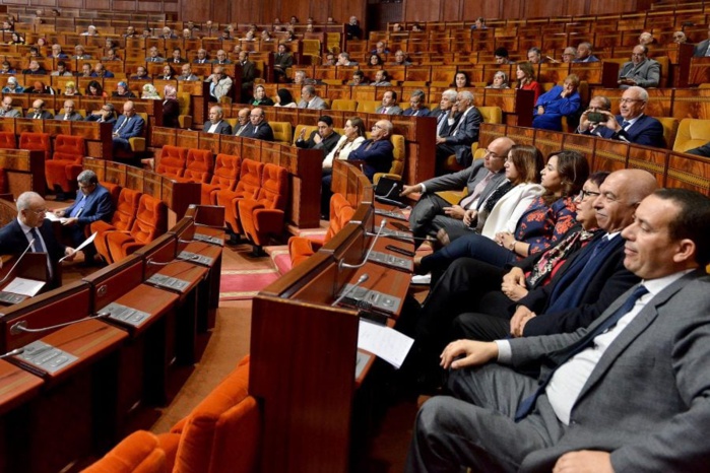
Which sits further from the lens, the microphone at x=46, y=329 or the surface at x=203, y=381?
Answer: The surface at x=203, y=381 is further away.
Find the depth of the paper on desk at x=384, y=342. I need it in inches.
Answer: About 138.3 inches.
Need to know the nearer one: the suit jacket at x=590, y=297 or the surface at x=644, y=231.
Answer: That's the surface at x=644, y=231.
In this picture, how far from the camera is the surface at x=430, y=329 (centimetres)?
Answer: Approximately 444.3 centimetres.
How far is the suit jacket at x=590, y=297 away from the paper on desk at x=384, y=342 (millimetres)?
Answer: ~837 millimetres
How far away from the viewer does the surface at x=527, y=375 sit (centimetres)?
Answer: 363.4 centimetres.
